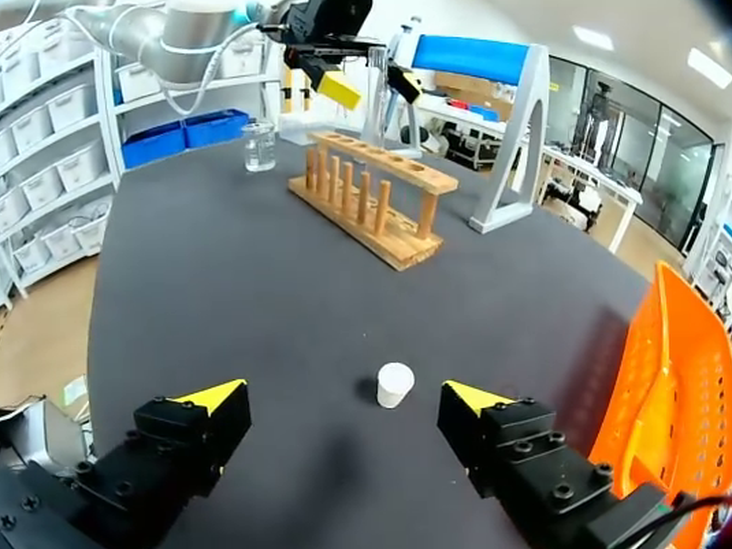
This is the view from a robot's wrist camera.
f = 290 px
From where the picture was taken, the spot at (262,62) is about 169 centimetres away.
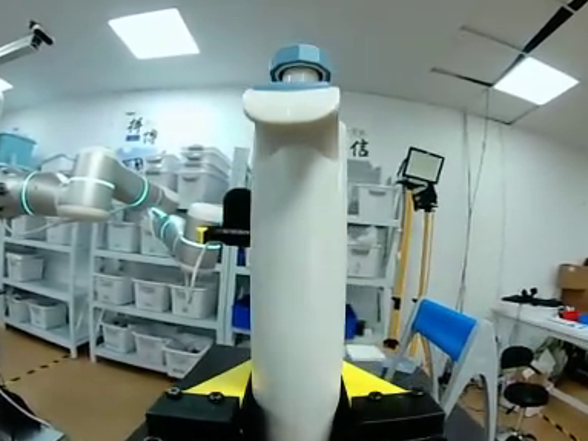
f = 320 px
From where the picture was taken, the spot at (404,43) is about 201 centimetres away.
